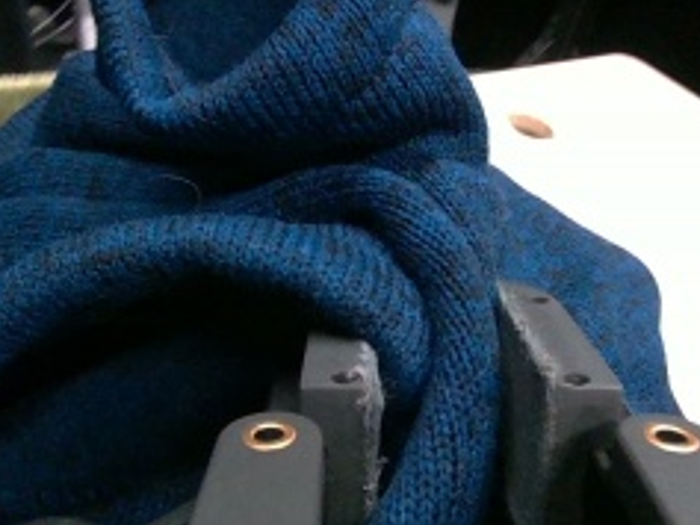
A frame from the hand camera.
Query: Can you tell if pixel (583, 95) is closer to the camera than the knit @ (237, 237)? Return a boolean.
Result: False
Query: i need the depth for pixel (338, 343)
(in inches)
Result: About 3.4 in
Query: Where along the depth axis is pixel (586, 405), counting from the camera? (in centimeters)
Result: About 7.6 cm
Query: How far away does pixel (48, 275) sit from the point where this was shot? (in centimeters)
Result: About 8.4 cm
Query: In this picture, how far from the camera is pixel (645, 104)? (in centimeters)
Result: About 65.4 cm
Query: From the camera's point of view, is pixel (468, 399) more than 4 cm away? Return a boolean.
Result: True
